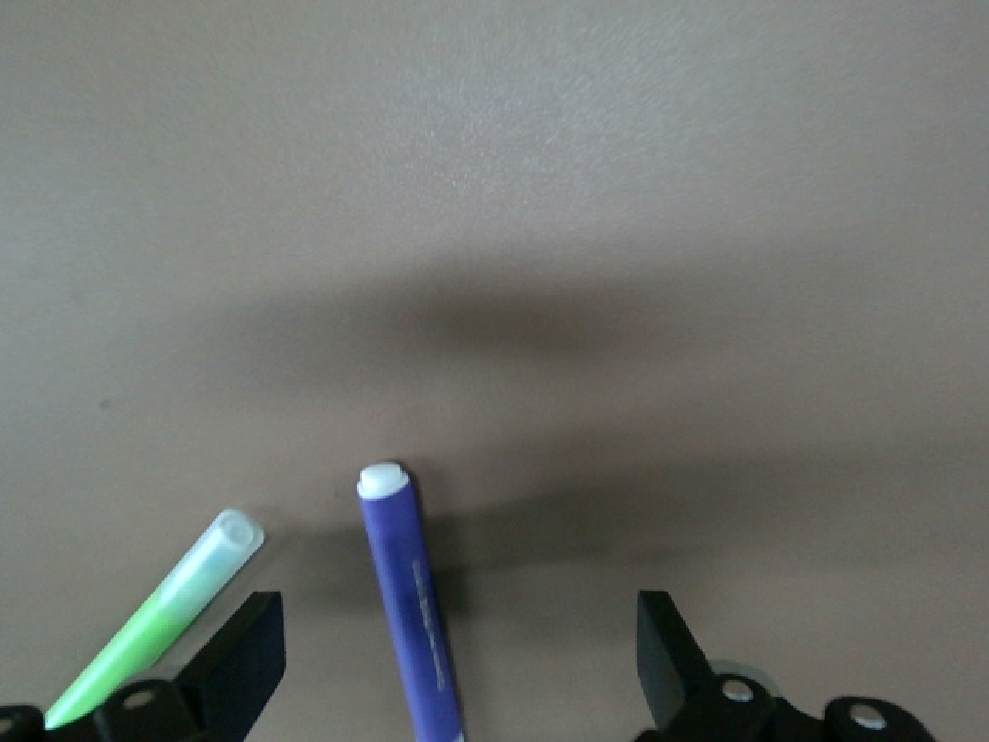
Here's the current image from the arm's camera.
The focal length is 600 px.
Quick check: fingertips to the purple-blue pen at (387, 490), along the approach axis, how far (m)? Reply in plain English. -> To be level with the purple-blue pen, the gripper must still advance 0.011 m.
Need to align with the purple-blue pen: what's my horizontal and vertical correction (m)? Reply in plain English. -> Centering the claw on the purple-blue pen means moving it 0.022 m to the left and 0.029 m up.
